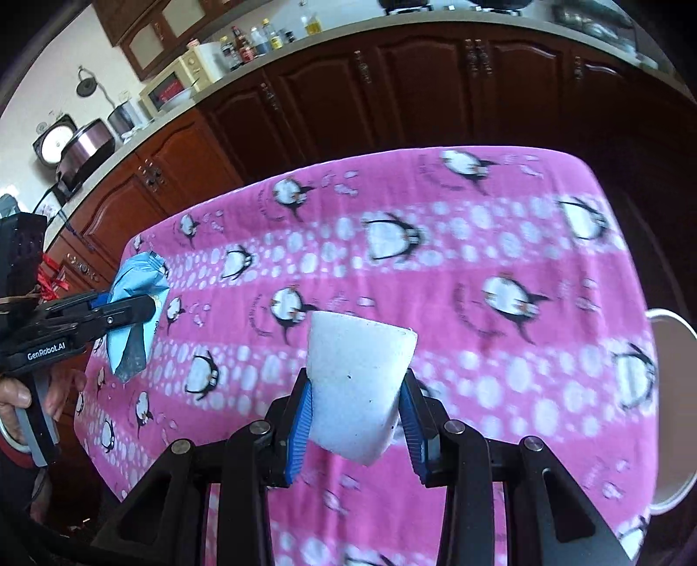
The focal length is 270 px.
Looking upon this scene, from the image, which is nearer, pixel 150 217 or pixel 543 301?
pixel 543 301

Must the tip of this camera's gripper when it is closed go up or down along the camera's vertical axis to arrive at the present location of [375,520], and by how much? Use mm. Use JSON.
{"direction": "down", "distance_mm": 98}

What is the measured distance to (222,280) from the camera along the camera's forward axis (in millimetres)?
305

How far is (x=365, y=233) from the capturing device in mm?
254

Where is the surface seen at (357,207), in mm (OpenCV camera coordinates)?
(7, -103, 260)

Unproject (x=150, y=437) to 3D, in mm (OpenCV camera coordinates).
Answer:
(-224, 143, 212)

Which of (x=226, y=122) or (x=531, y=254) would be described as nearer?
(x=531, y=254)

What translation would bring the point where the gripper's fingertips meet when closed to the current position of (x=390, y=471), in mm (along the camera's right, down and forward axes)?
(24, 67, 19)

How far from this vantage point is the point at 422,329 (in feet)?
0.64

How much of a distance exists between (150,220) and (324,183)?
3.024ft

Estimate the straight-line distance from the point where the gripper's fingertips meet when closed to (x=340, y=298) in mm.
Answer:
117

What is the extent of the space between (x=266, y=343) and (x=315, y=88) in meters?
1.06

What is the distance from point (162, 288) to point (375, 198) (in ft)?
0.69

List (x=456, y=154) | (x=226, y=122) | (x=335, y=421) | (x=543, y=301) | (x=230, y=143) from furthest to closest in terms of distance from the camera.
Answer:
(x=230, y=143), (x=226, y=122), (x=456, y=154), (x=543, y=301), (x=335, y=421)

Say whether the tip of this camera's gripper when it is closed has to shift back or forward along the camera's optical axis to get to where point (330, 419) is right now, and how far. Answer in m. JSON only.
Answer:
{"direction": "back", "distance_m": 0.024}

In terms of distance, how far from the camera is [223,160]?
1.09 metres

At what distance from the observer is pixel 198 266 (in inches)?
13.42

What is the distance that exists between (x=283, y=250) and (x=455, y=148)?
0.22 m

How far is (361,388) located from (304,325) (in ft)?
0.46

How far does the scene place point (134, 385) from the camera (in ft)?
0.87

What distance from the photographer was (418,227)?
235 millimetres

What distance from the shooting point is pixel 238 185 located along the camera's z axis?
1222mm

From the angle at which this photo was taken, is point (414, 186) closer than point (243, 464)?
No

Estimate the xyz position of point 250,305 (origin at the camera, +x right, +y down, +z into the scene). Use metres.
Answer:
(-0.105, -0.004, 0.267)

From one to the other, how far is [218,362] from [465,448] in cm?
24.0

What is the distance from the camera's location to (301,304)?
246mm

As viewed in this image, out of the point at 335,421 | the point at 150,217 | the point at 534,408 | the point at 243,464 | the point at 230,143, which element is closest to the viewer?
the point at 243,464
